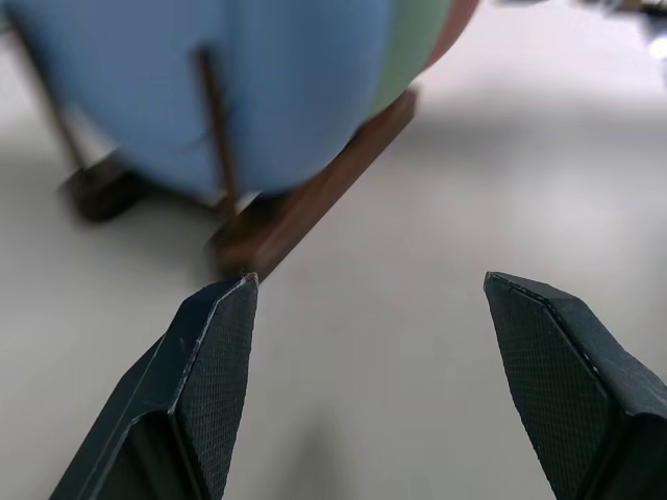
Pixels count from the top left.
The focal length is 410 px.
In this image, the depth of point (215,306) is roughly eight centimetres.
Looking at point (616,414) and point (315,471), what sits nearer the lens is point (616,414).
From the look of it, the blue plate @ (261,84) is eleven centimetres from the camera.
The camera's distance to point (57,188) comes out to twenty-one centimetres.
